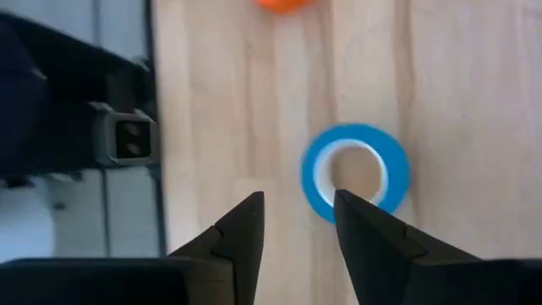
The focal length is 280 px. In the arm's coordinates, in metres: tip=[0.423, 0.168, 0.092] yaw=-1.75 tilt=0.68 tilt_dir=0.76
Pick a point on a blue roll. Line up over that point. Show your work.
Blue roll: at (347, 135)
Going straight down, the gripper lands at: (360, 184)
Offset right in the picture ≈ 0.000 m
Offset up in the picture ≈ 0.030 m
Picture right, in the arm's axes = (cos(yaw), sin(yaw)) = (cos(-1.75), sin(-1.75)) = (-0.178, -0.984)
Picture up, in the arm's axes = (-sin(yaw), cos(yaw)) = (0.984, -0.178)
Move = offset right × picture right + offset up × picture up = 0.000 × (-0.178, -0.984) + 0.030 × (0.984, -0.178) = (0.030, -0.005) m
Goal = tip + move = (0.423, 0.168) + (0.030, -0.005) = (0.453, 0.163) m
Length of the move = √(0.030² + (-0.005)²) = 0.030 m
Lined up before the move (within 0.02 m)? 0.030 ≥ 0.02, so no
